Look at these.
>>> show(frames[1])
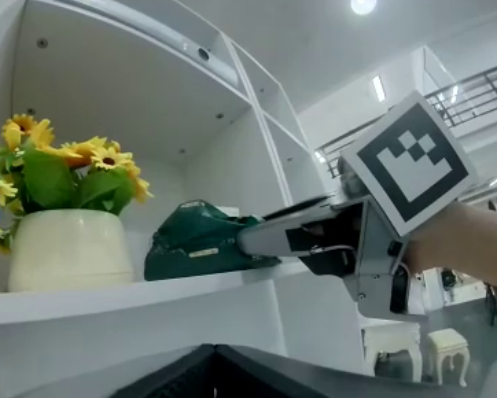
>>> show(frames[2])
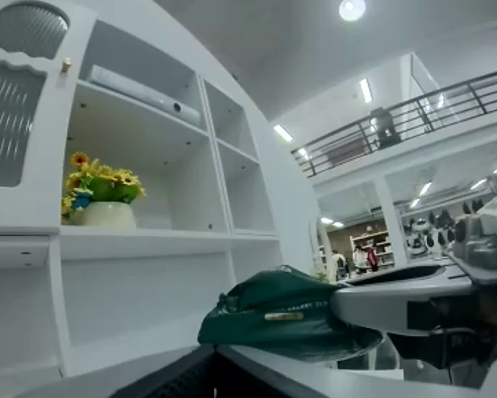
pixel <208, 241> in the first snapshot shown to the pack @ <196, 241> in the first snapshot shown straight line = 12 millimeters
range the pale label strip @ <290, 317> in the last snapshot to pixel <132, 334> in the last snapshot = 531 millimeters
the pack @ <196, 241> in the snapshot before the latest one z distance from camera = 208 millimeters
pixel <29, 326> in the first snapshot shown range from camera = 157 millimeters
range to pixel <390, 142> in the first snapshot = 120 millimeters
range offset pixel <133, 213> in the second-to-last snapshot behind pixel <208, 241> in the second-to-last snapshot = 169 millimeters
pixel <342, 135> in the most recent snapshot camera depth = 4728 millimeters
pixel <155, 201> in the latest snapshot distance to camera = 673 millimeters
